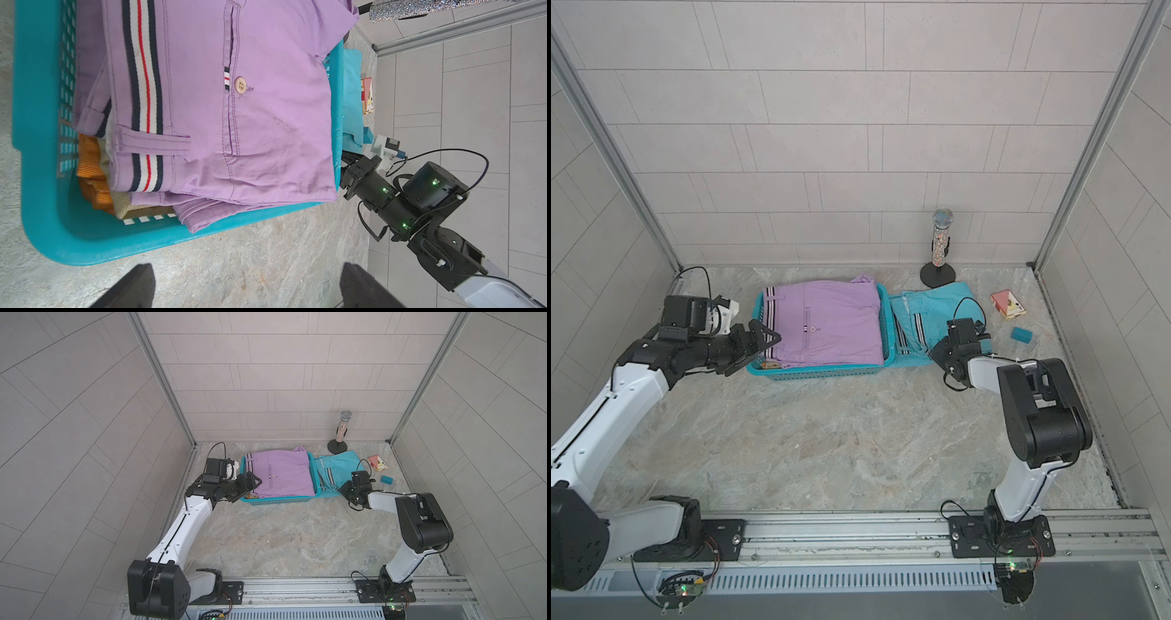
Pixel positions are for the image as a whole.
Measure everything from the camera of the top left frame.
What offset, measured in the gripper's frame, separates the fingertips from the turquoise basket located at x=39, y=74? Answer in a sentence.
Along the gripper's own axes, the turquoise basket located at x=39, y=74 is offset from the fingertips by 11.1 cm to the left, 6.4 cm up and 5.5 cm forward.

